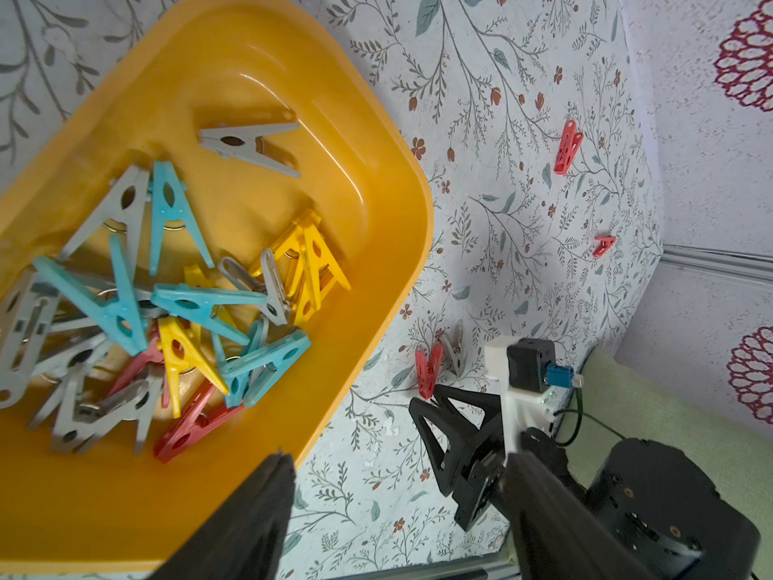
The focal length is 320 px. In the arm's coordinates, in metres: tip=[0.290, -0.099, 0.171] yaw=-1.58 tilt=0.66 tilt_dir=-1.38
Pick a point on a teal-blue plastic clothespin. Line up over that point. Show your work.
Teal-blue plastic clothespin: pixel (116, 315)
Where the gripper would land: (265, 305)
Gap right in the image ≈ -0.069 m
Gap up in the image ≈ 0.016 m (measured in the arm's xy plane; from this camera angle, the point appears below the landing spot)
Image right, in the arm's axes = (cos(yaw), sin(yaw)) = (cos(-1.58), sin(-1.58)) = (-0.009, -1.000)
Image up, in the arm's axes = (-sin(yaw), cos(yaw)) = (1.000, -0.009)
Move = gap right · image right + gap up · image up = -0.069 · (-0.009, -1.000) + 0.016 · (1.000, -0.009) = (0.017, 0.069) m
Goal = tip + move = (0.290, -0.099) + (0.017, 0.069) = (0.307, -0.030) m
Length of the move = √(0.017² + 0.069²) = 0.071 m
Already lined up (within 0.02 m)? 0.071 ≥ 0.02, so no
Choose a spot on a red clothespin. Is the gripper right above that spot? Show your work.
Red clothespin: pixel (570, 143)
Where the gripper would land: (265, 305)
Gap right in the image ≈ 0.372 m
Gap up in the image ≈ 0.097 m
Image right, in the arm's axes = (cos(yaw), sin(yaw)) = (cos(-1.58), sin(-1.58)) = (-0.009, -1.000)
Image up, in the arm's axes = (-sin(yaw), cos(yaw)) = (1.000, -0.009)
Move = gap right · image right + gap up · image up = 0.372 · (-0.009, -1.000) + 0.097 · (1.000, -0.009) = (0.094, -0.373) m
Goal = tip + move = (0.290, -0.099) + (0.094, -0.373) = (0.384, -0.472) m
Length of the move = √(0.094² + (-0.373)²) = 0.385 m
Lined up (within 0.02 m)? 0.385 ≥ 0.02, so no
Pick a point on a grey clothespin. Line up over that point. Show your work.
Grey clothespin: pixel (235, 141)
Where the gripper would land: (265, 305)
Gap right in the image ≈ -0.001 m
Gap up in the image ≈ 0.090 m
Image right, in the arm's axes = (cos(yaw), sin(yaw)) = (cos(-1.58), sin(-1.58)) = (-0.009, -1.000)
Image up, in the arm's axes = (-sin(yaw), cos(yaw)) = (1.000, -0.009)
Move = gap right · image right + gap up · image up = -0.001 · (-0.009, -1.000) + 0.090 · (1.000, -0.009) = (0.090, 0.000) m
Goal = tip + move = (0.290, -0.099) + (0.090, 0.000) = (0.380, -0.099) m
Length of the move = √(0.090² + 0.000²) = 0.090 m
Already lined up (within 0.02 m)? 0.090 ≥ 0.02, so no
